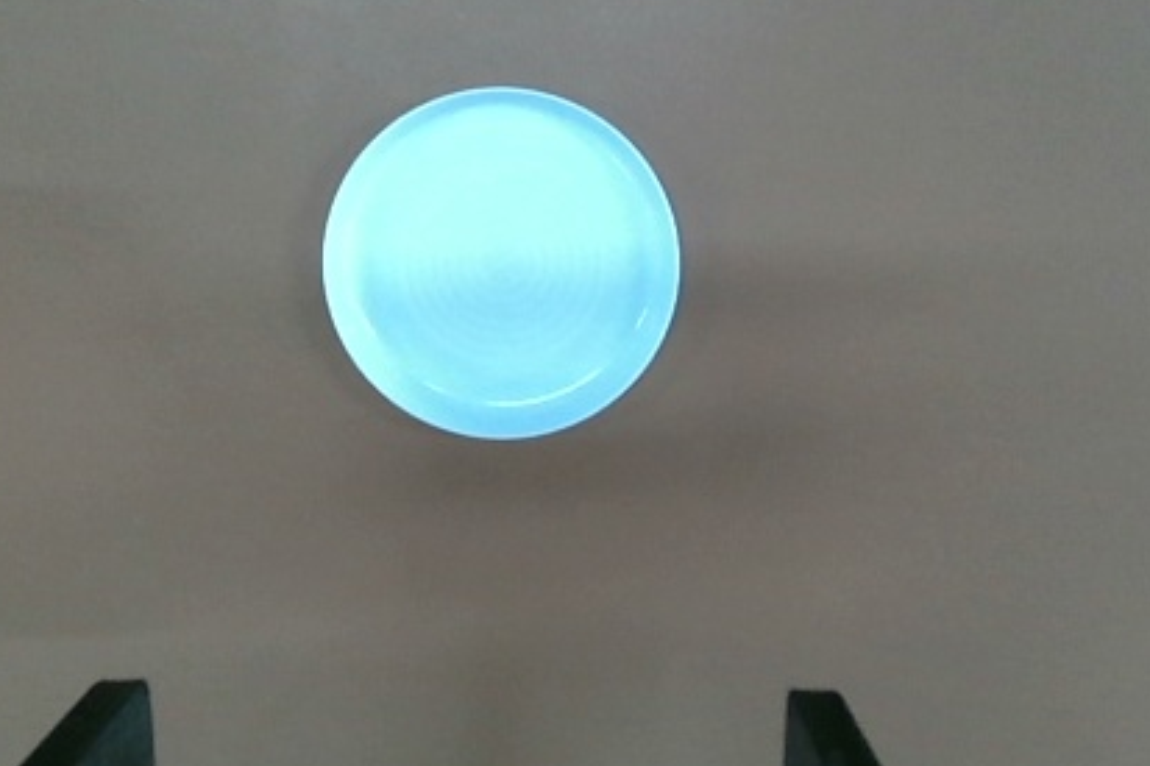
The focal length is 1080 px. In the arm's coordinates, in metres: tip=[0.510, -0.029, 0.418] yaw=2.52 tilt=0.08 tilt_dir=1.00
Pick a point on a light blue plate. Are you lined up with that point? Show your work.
Light blue plate: at (505, 266)
Where the gripper would land: (518, 279)
Offset right in the image ≈ -0.006 m
Offset up in the image ≈ 0.007 m
Image right, in the arm's axes = (cos(yaw), sin(yaw)) = (cos(2.52), sin(2.52)) = (-0.813, 0.582)
Image up, in the arm's axes = (-sin(yaw), cos(yaw)) = (-0.582, -0.813)
Move = offset right * image right + offset up * image up = -0.006 * (-0.813, 0.582) + 0.007 * (-0.582, -0.813) = (0.001, -0.009) m
Target = tip + move = (0.510, -0.029) + (0.001, -0.009) = (0.511, -0.038) m
Length of the move = sqrt(0.001^2 + (-0.009)^2) = 0.009 m
Lined up (within 0.02 m)? 0.009 < 0.02, so yes
